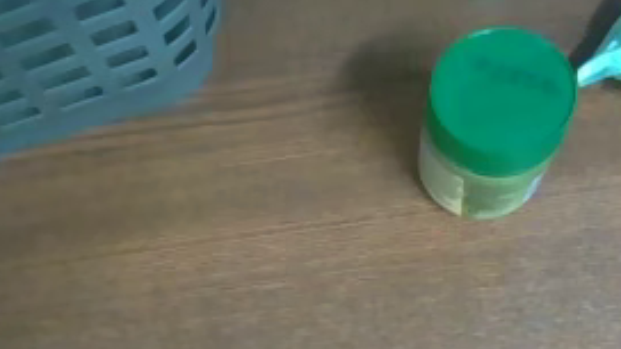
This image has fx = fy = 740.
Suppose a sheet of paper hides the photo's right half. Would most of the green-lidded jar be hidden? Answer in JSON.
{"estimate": "yes"}
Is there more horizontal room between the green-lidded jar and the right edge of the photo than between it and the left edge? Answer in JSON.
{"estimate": "no"}
